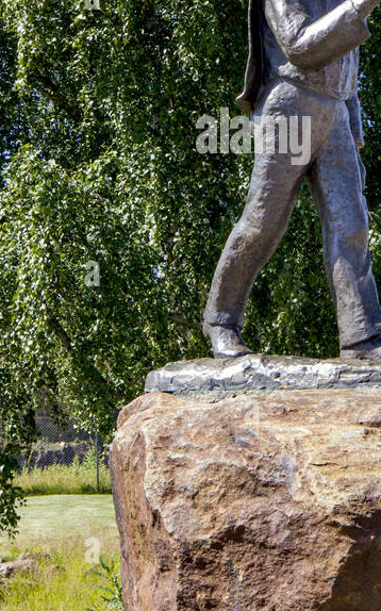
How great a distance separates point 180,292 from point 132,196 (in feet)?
2.96

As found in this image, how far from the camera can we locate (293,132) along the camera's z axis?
499 cm

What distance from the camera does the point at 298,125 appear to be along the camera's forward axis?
4986 millimetres

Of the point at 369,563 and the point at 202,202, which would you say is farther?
the point at 202,202

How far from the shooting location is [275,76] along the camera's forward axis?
509 centimetres

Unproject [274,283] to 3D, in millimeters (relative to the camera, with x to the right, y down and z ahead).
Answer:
(647, -171, 8712)

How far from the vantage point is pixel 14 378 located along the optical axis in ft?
32.6

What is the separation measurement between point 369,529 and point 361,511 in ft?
0.22

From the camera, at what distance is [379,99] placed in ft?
29.8

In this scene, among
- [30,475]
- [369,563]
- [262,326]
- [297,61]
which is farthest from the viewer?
[30,475]

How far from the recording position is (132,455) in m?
4.56

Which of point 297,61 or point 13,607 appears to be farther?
point 13,607

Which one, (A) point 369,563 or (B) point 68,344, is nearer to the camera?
(A) point 369,563

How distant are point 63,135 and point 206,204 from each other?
223 cm

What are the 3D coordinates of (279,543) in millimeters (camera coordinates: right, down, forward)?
(313, 825, 4023)

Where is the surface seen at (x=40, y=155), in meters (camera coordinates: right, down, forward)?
(-1.40, -1.41, 10.56)

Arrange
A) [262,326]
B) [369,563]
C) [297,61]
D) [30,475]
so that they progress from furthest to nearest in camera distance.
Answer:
[30,475] > [262,326] > [297,61] > [369,563]

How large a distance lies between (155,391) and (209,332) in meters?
0.42

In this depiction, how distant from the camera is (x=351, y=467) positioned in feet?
13.2

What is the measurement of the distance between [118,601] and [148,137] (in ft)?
13.9

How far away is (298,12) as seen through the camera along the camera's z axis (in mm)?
4917

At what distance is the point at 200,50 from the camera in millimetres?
9020

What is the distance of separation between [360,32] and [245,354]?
1482 mm
